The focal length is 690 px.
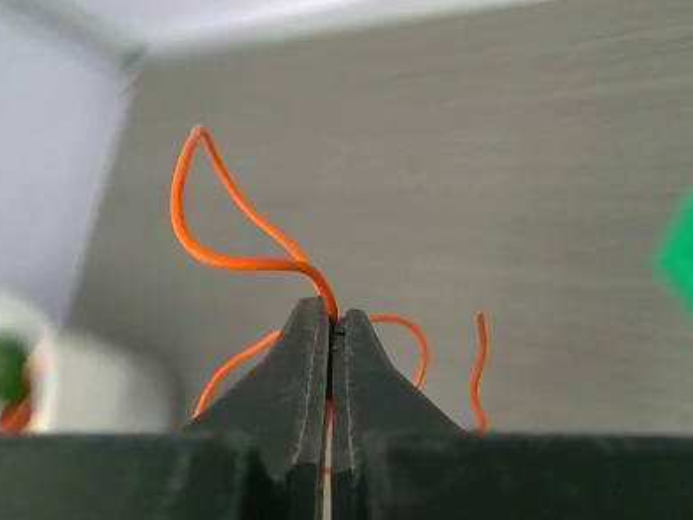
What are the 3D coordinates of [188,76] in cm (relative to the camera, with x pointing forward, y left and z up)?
(76.0, 17.5, 20.3)

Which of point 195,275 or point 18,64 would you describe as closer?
point 195,275

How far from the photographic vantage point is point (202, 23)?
758mm

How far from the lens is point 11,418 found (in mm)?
679

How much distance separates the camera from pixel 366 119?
0.580 meters

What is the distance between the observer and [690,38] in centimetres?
43.0

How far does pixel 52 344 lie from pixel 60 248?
1.140 ft

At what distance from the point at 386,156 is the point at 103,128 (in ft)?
1.571

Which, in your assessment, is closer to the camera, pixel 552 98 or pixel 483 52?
pixel 552 98

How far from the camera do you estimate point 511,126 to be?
49.4 centimetres

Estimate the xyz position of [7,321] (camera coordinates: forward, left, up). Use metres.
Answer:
(0.601, 0.295, -0.053)

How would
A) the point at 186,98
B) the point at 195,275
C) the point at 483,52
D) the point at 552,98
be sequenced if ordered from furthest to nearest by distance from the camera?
the point at 186,98 → the point at 195,275 → the point at 483,52 → the point at 552,98

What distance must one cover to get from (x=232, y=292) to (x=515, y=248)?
272 millimetres

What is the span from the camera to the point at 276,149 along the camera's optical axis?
63.9 cm

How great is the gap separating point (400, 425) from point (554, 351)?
0.373 meters

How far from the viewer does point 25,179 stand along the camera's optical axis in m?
0.809

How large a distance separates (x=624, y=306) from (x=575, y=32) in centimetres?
19.8

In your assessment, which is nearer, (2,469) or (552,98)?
(2,469)

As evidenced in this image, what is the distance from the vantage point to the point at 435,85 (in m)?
0.545

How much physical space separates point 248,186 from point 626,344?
37.2cm

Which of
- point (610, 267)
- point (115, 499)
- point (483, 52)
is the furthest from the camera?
point (483, 52)

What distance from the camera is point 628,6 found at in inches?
18.14

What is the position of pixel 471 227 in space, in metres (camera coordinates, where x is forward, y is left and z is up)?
(0.494, -0.089, 0.024)
